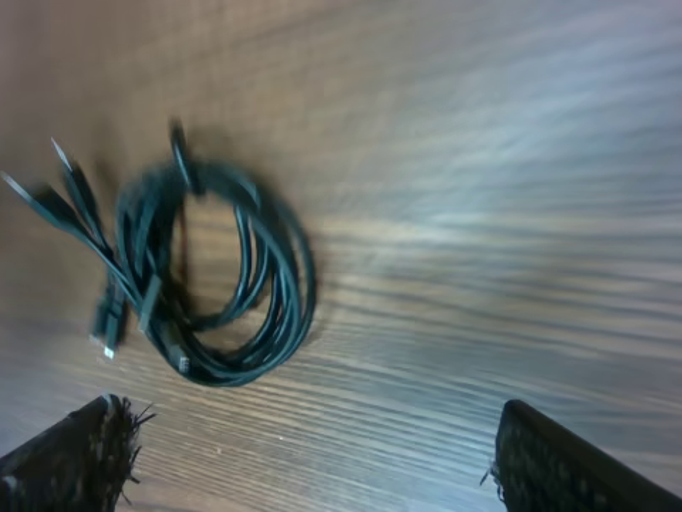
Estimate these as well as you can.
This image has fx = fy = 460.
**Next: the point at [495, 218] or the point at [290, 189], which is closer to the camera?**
The point at [495, 218].

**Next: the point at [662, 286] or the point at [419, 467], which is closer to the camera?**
The point at [662, 286].

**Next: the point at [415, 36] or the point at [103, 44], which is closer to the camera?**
The point at [415, 36].

